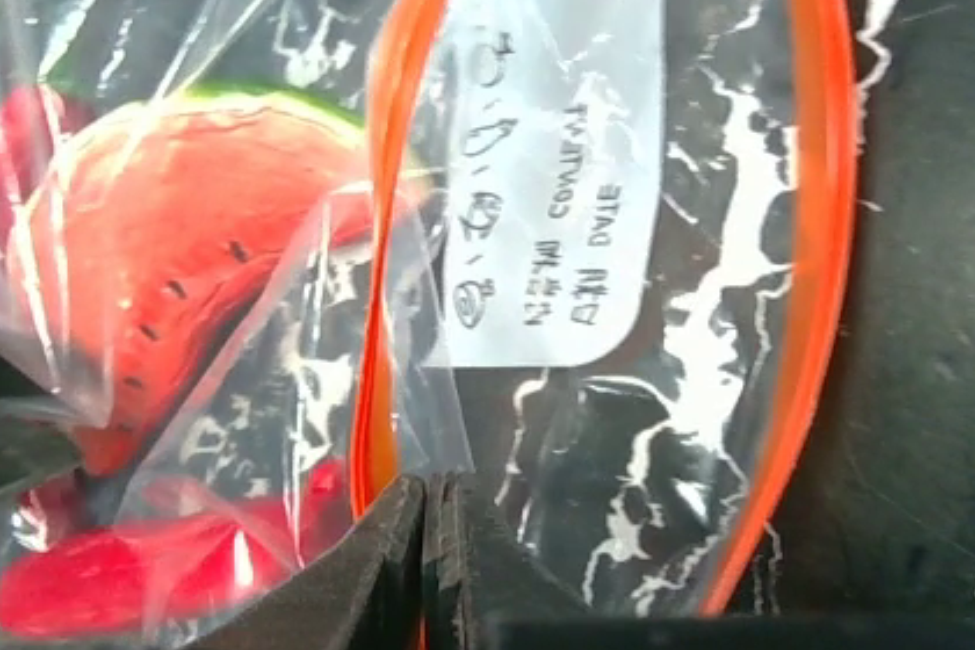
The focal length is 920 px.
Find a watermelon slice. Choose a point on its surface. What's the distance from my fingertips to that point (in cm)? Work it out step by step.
Where the fingertips would meet: pixel (427, 487), depth ≈ 14.9 cm
Watermelon slice: pixel (163, 214), depth ≈ 22.7 cm
Forward = object depth - fingertip depth = 22.7 - 14.9 = 7.8 cm
Right of the fingertips ≈ -7.0 cm
Down from the fingertips ≈ -5.9 cm
Straight-line distance = √(forward² + right² + down²) = √(7.8² + (-7.0)² + (-5.9)²) = 12.0 cm
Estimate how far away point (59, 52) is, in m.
0.245
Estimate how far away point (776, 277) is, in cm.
16.0
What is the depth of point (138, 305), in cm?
23.8
